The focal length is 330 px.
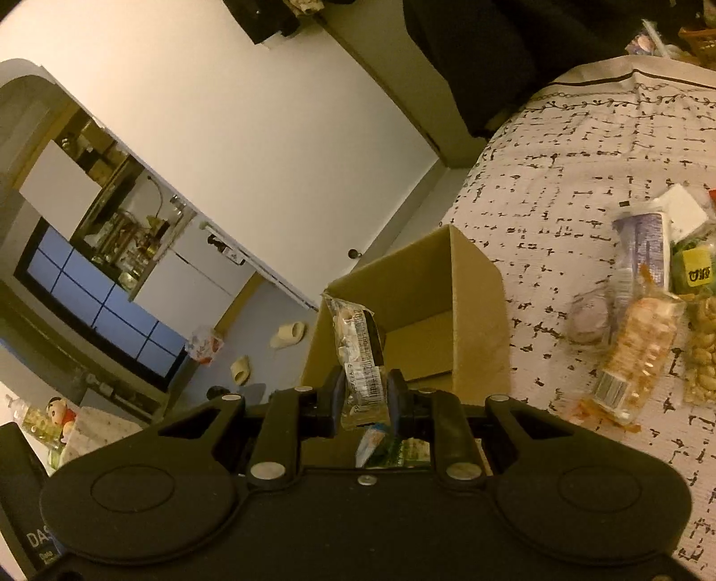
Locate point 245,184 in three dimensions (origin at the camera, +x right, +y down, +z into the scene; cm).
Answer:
(-45.1, -40.4, 112.9)

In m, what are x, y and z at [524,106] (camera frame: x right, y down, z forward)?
(0.251, -0.302, 0.431)

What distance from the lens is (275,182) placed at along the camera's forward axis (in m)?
1.184

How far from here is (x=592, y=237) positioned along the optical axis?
0.250 m

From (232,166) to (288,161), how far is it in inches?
8.71

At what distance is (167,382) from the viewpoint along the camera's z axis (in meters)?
2.606

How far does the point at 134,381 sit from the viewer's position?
2384 mm

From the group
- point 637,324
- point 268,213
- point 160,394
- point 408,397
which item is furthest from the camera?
point 160,394

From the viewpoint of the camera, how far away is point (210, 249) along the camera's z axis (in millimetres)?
2189

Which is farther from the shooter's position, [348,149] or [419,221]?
[419,221]

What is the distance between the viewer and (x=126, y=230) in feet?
7.179

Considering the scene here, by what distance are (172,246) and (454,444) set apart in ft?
8.086

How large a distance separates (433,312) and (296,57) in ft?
4.199

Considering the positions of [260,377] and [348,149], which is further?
[260,377]

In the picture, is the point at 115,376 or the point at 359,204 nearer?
the point at 359,204

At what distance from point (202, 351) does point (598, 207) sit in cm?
237.6

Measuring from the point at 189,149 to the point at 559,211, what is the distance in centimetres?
117.7

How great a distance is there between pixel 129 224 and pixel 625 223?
2.984 m

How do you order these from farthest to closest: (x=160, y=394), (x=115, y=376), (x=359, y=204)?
(x=160, y=394)
(x=115, y=376)
(x=359, y=204)

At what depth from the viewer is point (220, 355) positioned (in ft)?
6.898

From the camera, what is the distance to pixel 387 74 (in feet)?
3.938

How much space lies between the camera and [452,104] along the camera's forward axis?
1.141m

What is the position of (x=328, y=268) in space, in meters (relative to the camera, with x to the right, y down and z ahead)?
(-0.160, -0.105, 1.365)
